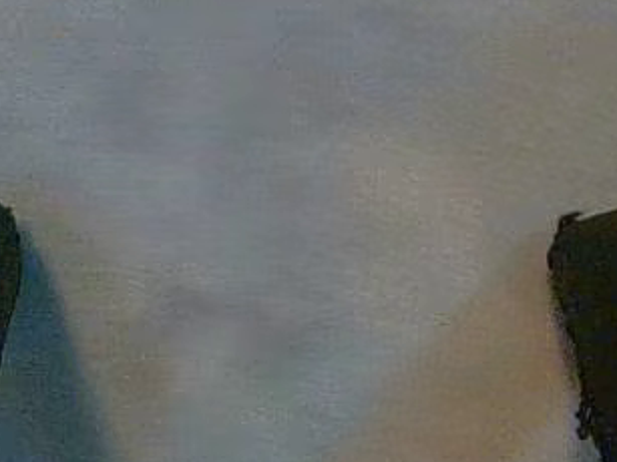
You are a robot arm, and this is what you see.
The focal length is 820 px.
**Could you check if the grey fabric at (246, 87) is closer to the camera than 7 centimeters? Write 1 for yes and 0 for no.**
0

**Tell me the distance from the viewpoint to pixel (547, 368).**
10 centimeters

**Estimate depth: pixel (127, 191).**
11 centimeters

**How far into the scene is pixel (262, 356), counting from the camera?**
10 centimeters

**the depth at pixel (214, 103)?**
11 centimeters

**In this picture, how far from the camera is pixel (421, 161)?**
11 centimeters

